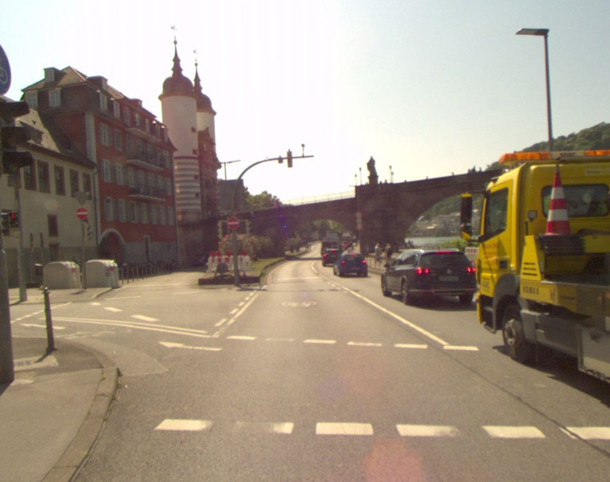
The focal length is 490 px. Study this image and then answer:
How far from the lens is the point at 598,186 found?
5.65 metres

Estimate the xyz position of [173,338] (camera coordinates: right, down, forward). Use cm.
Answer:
(-250, 185, 925)

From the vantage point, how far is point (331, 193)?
6881 cm

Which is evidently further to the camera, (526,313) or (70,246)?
(70,246)

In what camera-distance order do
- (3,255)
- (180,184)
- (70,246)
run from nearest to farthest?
(3,255) → (70,246) → (180,184)

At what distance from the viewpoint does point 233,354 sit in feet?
25.3

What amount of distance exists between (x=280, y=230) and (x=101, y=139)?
2889 centimetres

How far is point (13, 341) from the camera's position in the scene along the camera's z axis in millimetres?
9109

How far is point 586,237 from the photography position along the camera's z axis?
206 inches

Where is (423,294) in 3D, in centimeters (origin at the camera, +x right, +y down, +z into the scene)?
(289, 132, 1213)

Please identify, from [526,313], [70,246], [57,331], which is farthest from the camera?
[70,246]

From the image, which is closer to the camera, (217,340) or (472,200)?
(472,200)

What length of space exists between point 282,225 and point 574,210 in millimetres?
65170

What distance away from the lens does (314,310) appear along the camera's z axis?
1350cm

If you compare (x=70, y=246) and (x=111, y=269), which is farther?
(x=70, y=246)

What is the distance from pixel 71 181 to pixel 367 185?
38624mm

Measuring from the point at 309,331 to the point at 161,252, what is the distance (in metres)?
52.2

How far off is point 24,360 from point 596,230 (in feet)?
25.0

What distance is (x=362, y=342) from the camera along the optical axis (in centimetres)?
851

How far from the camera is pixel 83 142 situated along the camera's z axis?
4540 cm

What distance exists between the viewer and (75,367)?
648cm

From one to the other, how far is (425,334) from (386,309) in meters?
4.12

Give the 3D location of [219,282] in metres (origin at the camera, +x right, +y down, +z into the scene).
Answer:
(-4.39, 2.11, 25.10)
